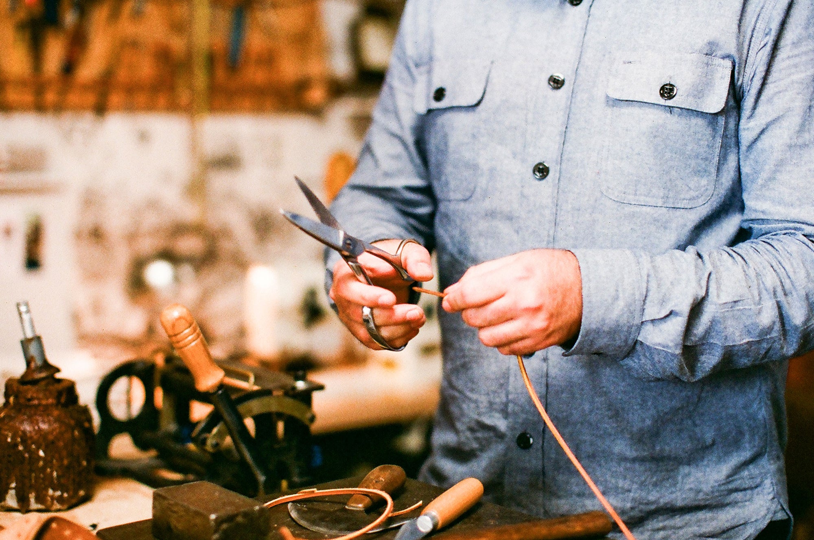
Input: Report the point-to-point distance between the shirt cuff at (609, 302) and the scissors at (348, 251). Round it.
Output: 0.25 meters
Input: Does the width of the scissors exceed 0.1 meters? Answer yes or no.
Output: no
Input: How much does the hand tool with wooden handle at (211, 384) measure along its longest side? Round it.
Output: 0.21 meters
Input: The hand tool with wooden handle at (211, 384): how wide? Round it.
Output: 0.03 meters
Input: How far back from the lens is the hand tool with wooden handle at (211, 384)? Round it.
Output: 1.23 meters
